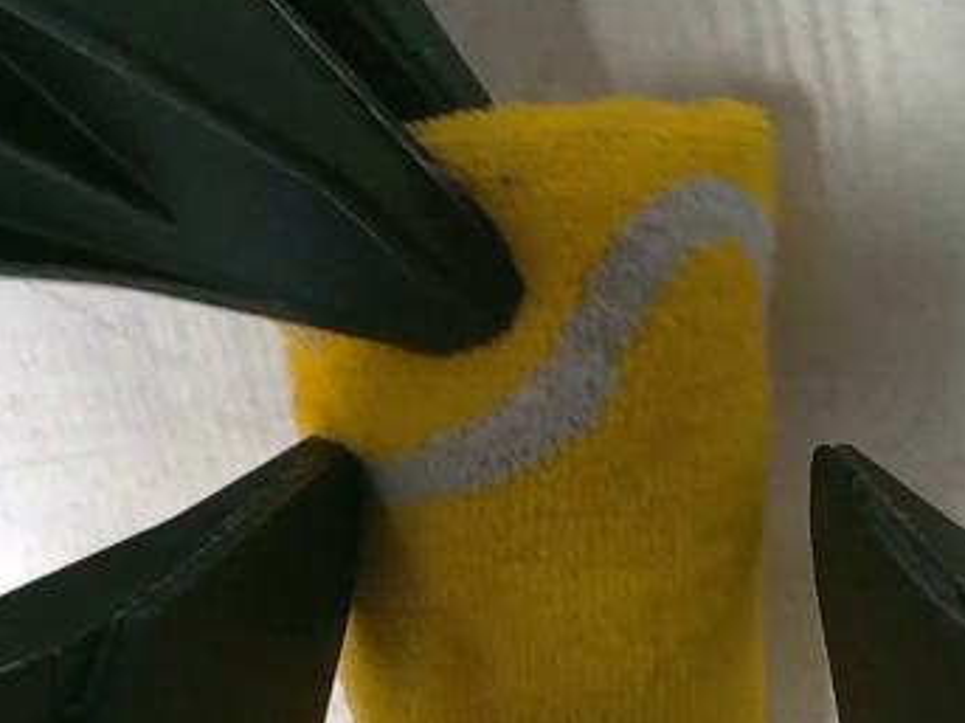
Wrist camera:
Prompt: What's the straight-line gap from fingertip to the yellow cloth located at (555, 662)?
Response: About 1.1 inches

